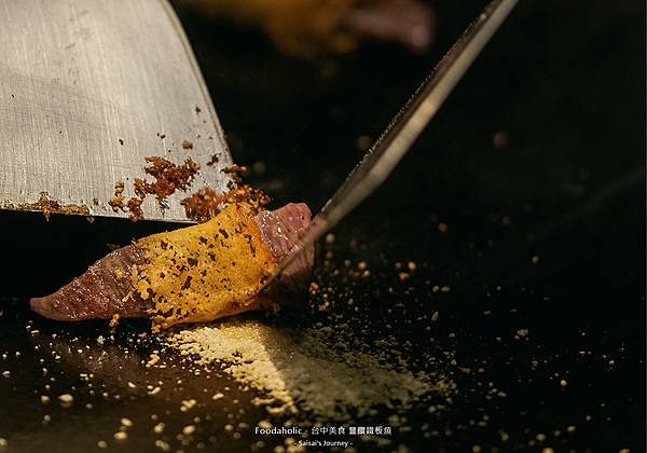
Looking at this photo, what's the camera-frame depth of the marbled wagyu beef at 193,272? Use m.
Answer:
0.181
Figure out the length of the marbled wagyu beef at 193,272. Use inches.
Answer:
3.1
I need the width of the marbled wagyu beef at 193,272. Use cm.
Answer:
2.6
